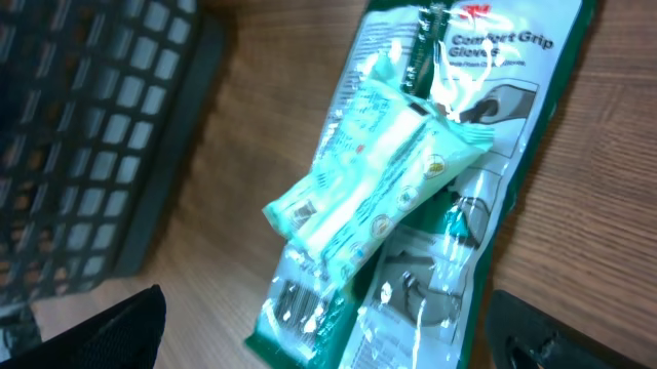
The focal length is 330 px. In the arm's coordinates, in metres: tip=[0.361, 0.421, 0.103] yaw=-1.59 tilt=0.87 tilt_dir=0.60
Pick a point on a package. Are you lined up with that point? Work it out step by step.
Package: at (487, 57)
Where the gripper would land if it went straight down: (428, 289)
Offset right in the image ≈ 0.040 m
Offset up in the image ≈ 0.117 m
Image right, in the arm's axes = (cos(yaw), sin(yaw)) = (cos(-1.59), sin(-1.59)) = (-0.019, -1.000)
Image up, in the arm's axes = (-sin(yaw), cos(yaw)) = (1.000, -0.019)
Move = offset right * image right + offset up * image up = 0.040 * (-0.019, -1.000) + 0.117 * (1.000, -0.019) = (0.116, -0.042) m
Goal = tip + move = (0.361, 0.421) + (0.116, -0.042) = (0.477, 0.379) m
Length of the move = sqrt(0.116^2 + (-0.042)^2) = 0.123 m
Lined up (within 0.02 m)? 0.123 >= 0.02, so no
